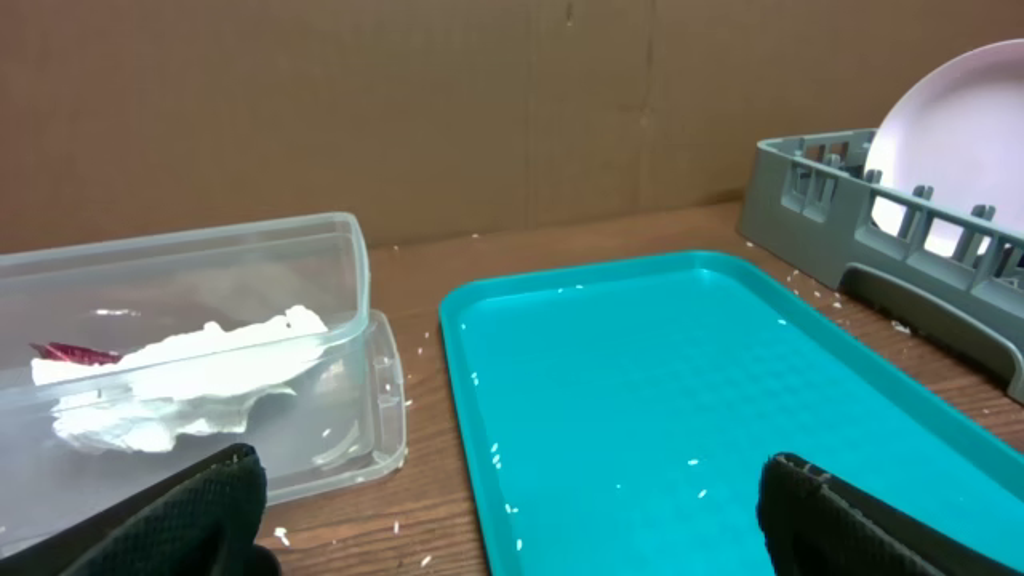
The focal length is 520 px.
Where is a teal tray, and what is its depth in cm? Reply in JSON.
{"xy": [648, 368], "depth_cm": 39.2}
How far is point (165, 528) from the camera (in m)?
0.07
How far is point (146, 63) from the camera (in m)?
0.47
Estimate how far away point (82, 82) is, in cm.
46.6
